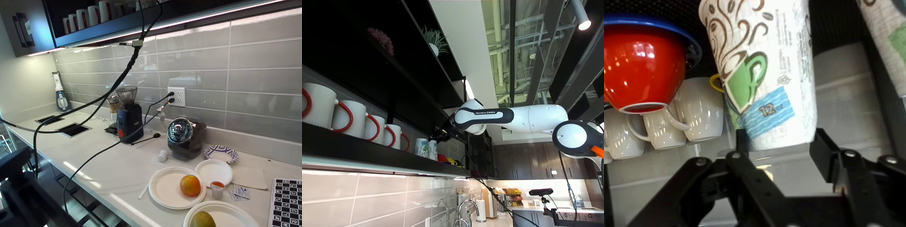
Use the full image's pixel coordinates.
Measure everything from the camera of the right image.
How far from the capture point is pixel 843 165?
0.372ft

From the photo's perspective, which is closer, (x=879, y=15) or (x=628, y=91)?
(x=879, y=15)

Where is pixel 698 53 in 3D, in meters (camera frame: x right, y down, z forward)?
(-0.058, -0.061, 0.233)

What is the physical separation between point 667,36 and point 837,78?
276mm

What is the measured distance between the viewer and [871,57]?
351 mm

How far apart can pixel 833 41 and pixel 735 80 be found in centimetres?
24.5

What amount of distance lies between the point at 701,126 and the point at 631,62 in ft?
0.687

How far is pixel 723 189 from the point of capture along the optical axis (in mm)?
119

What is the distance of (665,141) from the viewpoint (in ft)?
1.356

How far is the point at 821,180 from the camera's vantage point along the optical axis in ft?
1.269

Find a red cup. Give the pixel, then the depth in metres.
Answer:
[632,66], 0.182 metres

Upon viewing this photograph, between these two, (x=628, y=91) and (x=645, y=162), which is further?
(x=645, y=162)

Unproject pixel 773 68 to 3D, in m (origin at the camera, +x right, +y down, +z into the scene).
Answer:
(0.011, -0.028, 0.143)

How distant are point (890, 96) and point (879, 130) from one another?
0.174ft

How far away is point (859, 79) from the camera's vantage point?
0.366 metres

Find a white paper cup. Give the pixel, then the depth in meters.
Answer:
(768,103), 0.147 meters

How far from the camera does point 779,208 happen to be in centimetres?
7.8

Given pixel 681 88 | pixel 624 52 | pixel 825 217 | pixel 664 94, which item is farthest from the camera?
pixel 681 88

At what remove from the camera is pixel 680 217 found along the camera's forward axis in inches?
3.28
